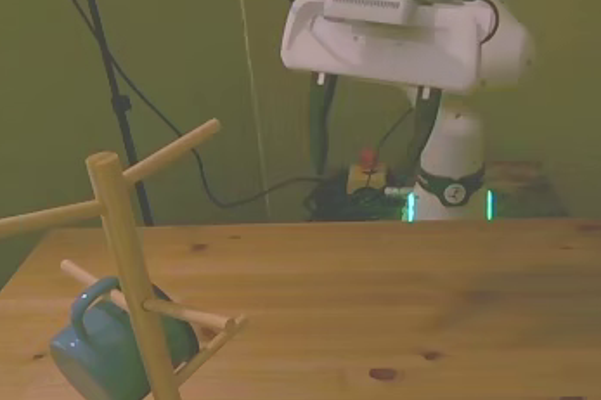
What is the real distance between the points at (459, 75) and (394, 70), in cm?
6.4
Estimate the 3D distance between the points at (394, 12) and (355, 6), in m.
0.039
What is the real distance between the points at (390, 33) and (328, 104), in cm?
9.2
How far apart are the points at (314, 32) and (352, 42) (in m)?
0.042
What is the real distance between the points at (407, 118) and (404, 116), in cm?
0.4
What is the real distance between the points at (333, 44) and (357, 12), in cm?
3.7
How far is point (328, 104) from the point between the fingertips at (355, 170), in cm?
7.2
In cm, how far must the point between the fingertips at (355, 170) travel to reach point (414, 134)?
7.2
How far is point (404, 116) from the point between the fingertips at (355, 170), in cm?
7.3
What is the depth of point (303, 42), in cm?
67.2
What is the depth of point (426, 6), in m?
0.629
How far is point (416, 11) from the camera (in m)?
0.633
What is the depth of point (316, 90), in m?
0.679
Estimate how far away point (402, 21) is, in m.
0.641
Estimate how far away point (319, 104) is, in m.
0.679
